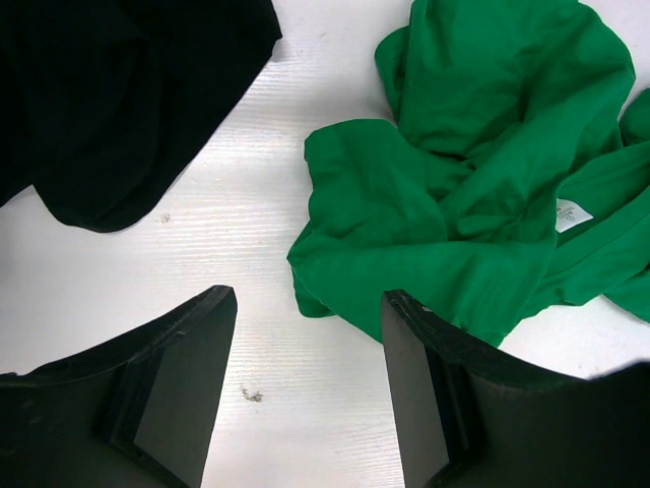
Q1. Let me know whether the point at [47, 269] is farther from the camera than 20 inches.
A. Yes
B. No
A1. B

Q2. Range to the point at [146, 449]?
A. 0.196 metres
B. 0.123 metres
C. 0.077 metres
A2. C

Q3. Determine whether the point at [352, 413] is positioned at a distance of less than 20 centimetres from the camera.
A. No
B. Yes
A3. A

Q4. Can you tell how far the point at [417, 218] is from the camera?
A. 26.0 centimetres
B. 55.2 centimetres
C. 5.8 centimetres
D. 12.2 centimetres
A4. A

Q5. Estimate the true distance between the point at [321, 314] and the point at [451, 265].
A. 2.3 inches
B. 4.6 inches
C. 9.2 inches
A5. B

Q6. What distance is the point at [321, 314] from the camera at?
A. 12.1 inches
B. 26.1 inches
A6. A

